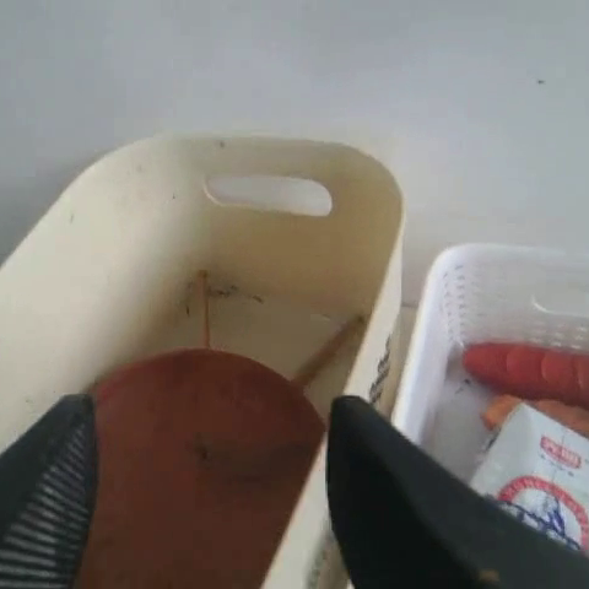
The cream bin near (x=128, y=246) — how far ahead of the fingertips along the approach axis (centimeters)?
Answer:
about 23.5 cm
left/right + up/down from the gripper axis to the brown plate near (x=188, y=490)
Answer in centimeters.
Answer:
0.9 cm to the left, 13.7 cm down
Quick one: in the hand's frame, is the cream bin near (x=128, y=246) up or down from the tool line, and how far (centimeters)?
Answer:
3.8 cm down
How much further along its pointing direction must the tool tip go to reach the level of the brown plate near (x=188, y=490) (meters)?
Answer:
about 0.146 m
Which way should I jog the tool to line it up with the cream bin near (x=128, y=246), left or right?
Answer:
left
